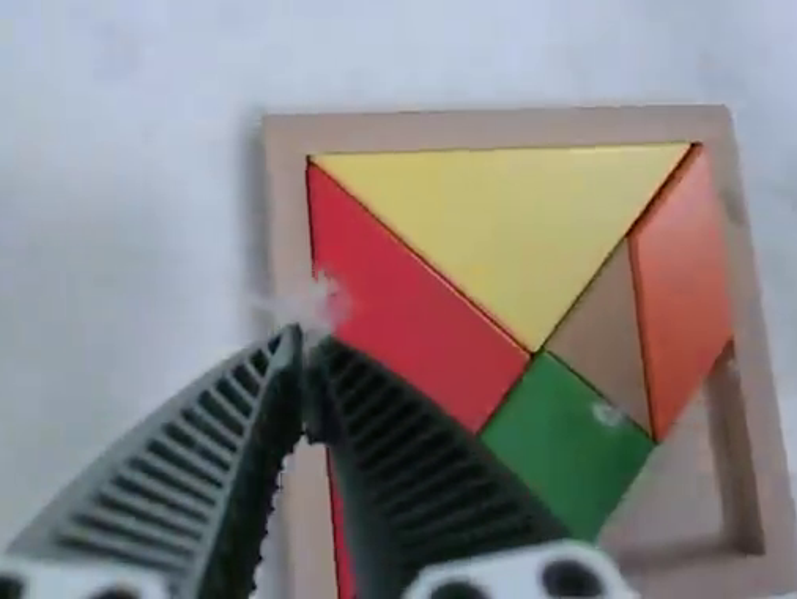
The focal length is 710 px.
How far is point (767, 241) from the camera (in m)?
0.185
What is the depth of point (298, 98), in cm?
16.9
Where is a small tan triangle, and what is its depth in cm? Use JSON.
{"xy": [611, 330], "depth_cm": 16.2}
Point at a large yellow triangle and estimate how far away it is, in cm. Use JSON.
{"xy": [511, 212], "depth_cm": 16.2}
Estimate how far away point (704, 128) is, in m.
0.174
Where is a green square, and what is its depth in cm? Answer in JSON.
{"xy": [563, 432], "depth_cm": 15.7}
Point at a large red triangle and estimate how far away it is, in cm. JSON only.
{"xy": [405, 308], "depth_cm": 15.5}
